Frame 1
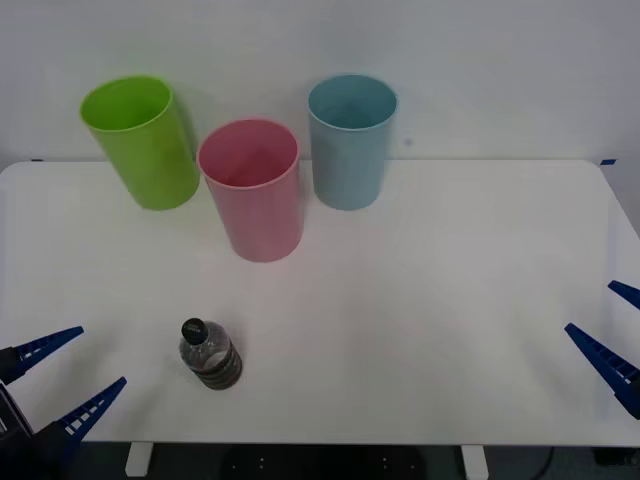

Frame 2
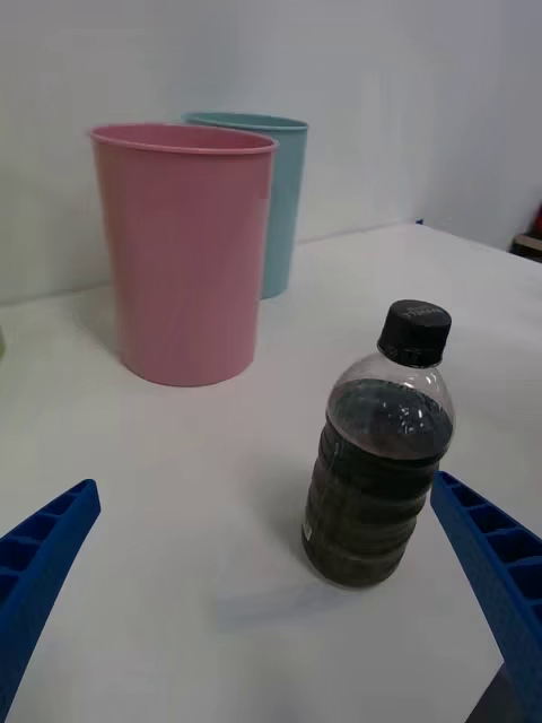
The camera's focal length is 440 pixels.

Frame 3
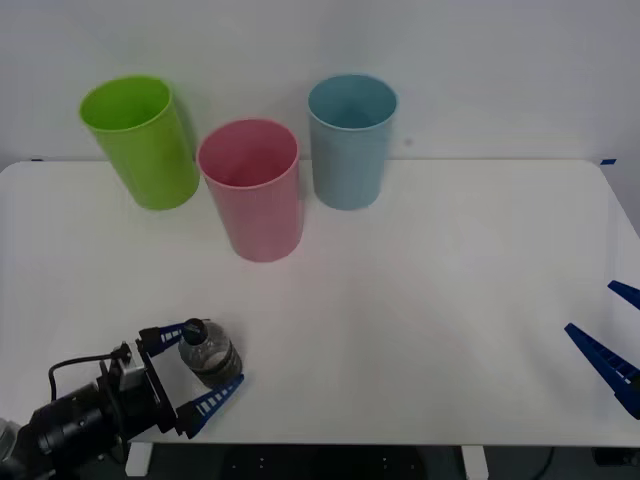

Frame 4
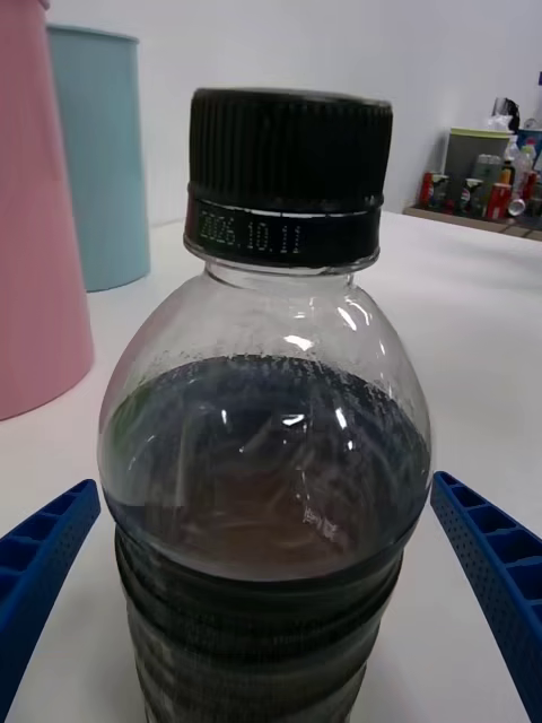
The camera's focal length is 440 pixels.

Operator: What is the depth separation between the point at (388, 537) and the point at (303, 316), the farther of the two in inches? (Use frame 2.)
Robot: ~14.1 inches
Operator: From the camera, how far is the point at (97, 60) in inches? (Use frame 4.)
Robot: ~14.6 inches
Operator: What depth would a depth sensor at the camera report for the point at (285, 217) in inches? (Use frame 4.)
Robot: ~3.4 inches
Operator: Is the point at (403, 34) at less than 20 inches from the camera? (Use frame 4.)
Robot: No
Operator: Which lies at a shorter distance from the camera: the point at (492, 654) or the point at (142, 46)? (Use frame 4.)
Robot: The point at (492, 654)
